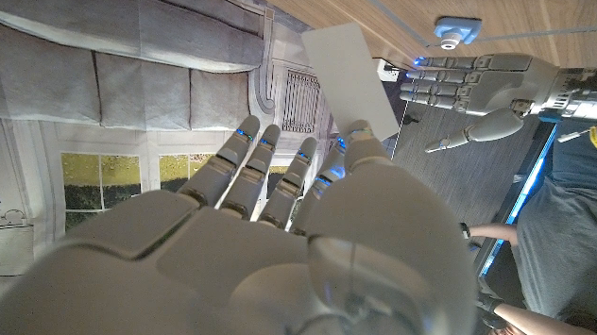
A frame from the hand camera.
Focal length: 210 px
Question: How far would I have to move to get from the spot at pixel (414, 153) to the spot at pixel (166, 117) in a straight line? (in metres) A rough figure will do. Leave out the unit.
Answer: 2.05

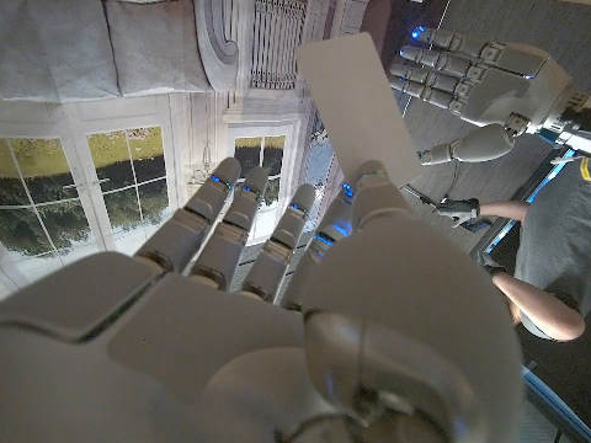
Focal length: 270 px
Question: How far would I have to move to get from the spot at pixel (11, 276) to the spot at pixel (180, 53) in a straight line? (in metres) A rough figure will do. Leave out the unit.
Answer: 0.59

